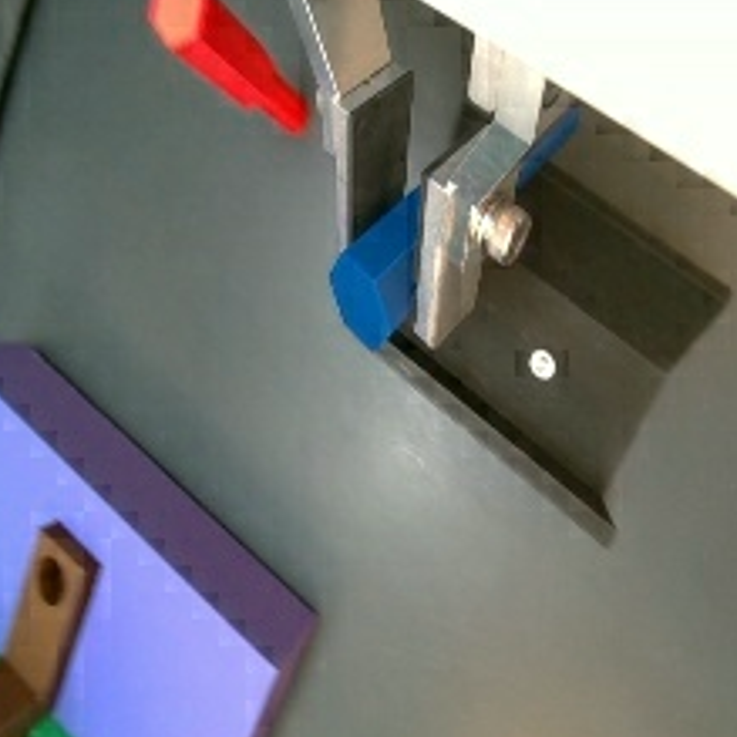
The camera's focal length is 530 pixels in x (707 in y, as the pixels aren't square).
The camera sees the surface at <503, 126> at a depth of eleven centimetres.
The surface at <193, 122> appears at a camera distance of thirty centimetres.
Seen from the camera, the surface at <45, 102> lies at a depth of thirty-three centimetres.
